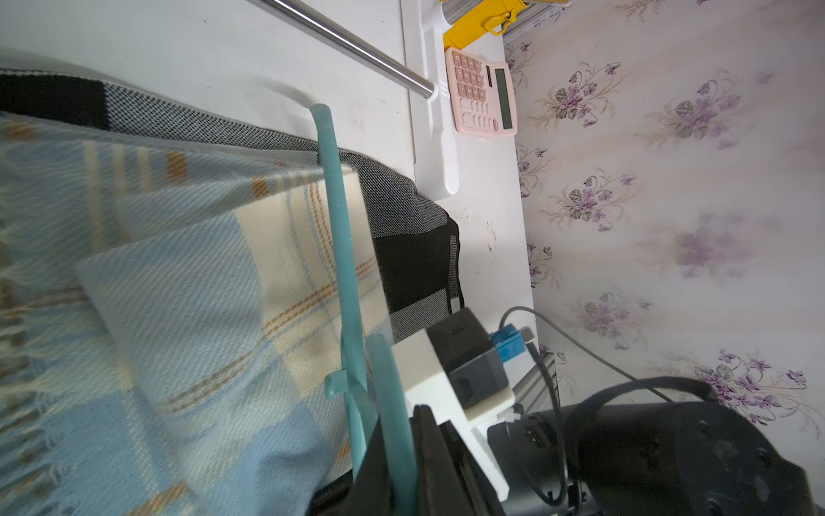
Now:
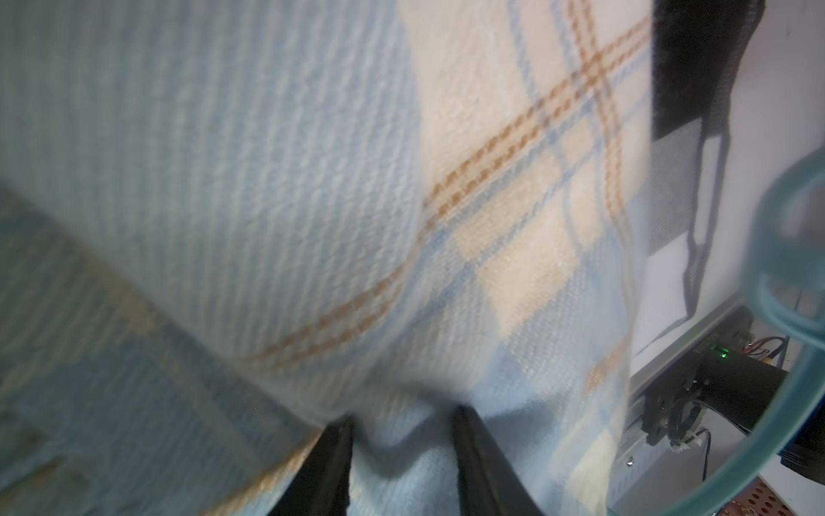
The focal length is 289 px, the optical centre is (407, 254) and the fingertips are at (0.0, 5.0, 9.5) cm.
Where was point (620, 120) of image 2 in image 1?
[360, 296]
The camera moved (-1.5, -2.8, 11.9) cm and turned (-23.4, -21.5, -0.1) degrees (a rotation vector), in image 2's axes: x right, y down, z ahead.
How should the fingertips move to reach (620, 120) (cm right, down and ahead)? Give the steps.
Match in image 1: (360, 296)
Lens distortion: small
Corrected for the turn = (360, 296) rotated by (23.4, 21.5, 0.1) degrees = (472, 174)
Parallax in x = 472 - 620 = -148 px
Pixels from centre = 472 - 407 = 65 px
Depth = (focal length × move right - pixels from centre × move ahead) / parallax = (289 × (-1.5) - 65 × 11.9) / (-148) = (-433.5 - 773.5) / (-148) = -1207 / (-148) = 8.2 cm
Right of the camera ≈ 6.0 cm
Down from the camera ≈ -3.6 cm
From the fingertips = (right, down, depth) - fingertips = (6.0, -3.6, 8.2) - (0.0, 5.0, 9.5) = (6.0, -8.6, -1.3) cm
Is that point where the fingertips would close? no
